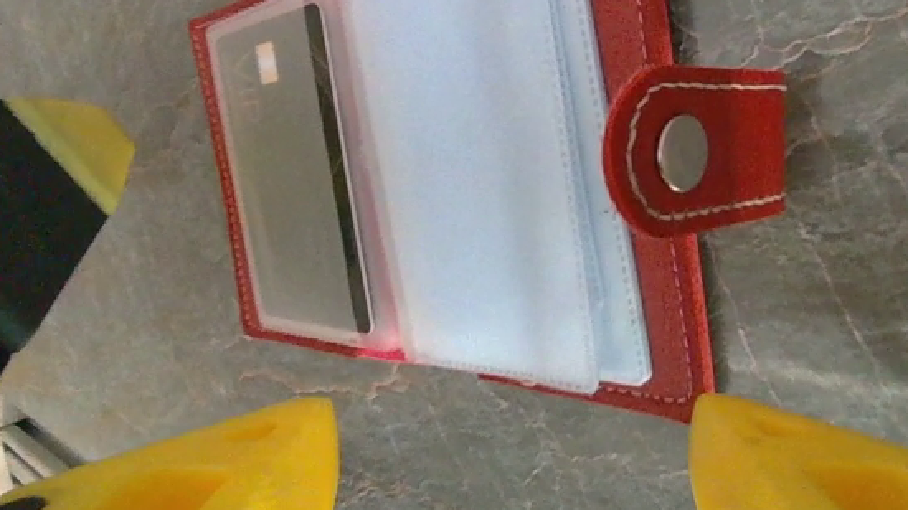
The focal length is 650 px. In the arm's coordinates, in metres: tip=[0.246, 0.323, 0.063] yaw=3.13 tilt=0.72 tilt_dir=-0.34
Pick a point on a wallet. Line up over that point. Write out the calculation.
Wallet: at (476, 167)
Spot straight below the gripper: (641, 332)
Error right in the picture ~ -0.038 m
Error up in the picture ~ 0.027 m
Picture right, in the arm's axes = (cos(yaw), sin(yaw)) = (cos(3.13), sin(3.13)) = (-1.000, 0.012)
Picture up, in the arm's axes = (-sin(yaw), cos(yaw)) = (-0.012, -1.000)
Move = error right * picture right + error up * picture up = -0.038 * (-1.000, 0.012) + 0.027 * (-0.012, -1.000) = (0.038, -0.027) m
New position = tip + move = (0.246, 0.323) + (0.038, -0.027) = (0.284, 0.296) m
Distance to move = sqrt(0.038**2 + (-0.027)**2) = 0.047 m
Lined up already (within 0.02 m)? 0.047 >= 0.02, so no
